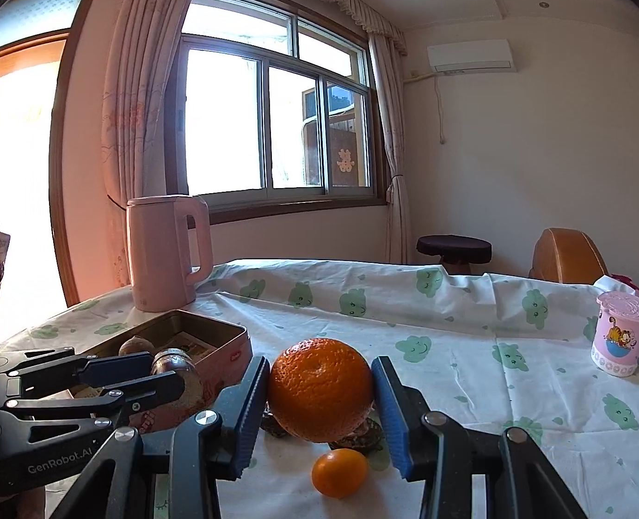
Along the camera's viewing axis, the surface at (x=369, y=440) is 0.17m out.
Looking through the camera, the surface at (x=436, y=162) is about 2.31m away.
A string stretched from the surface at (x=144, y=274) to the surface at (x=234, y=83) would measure 1.40m.
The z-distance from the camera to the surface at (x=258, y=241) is 1.52m.
